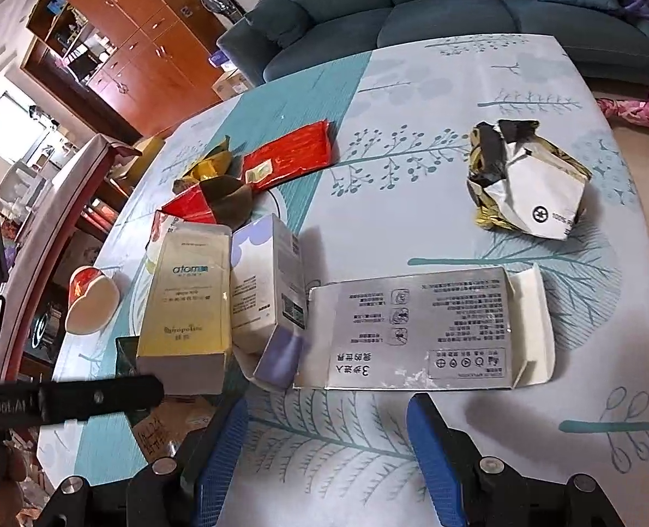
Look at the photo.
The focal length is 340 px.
How far from the camera would you say the spot at 451,454 is?
a. 0.047 m b. 0.017 m c. 0.079 m d. 0.028 m
c
Camera-to-spot at 521,331 range?
a. 0.134 m b. 0.194 m c. 0.093 m d. 0.064 m
a
Work out how far the spot at 256,234 is from the camera's viewpoint.
a. 0.057 m b. 0.425 m c. 0.112 m d. 0.218 m
d
Estimate, in the real 3D scene, the distance from the spot at 599,219 to the spot at 521,331.
a. 0.357 m b. 0.232 m c. 0.151 m d. 0.098 m
d
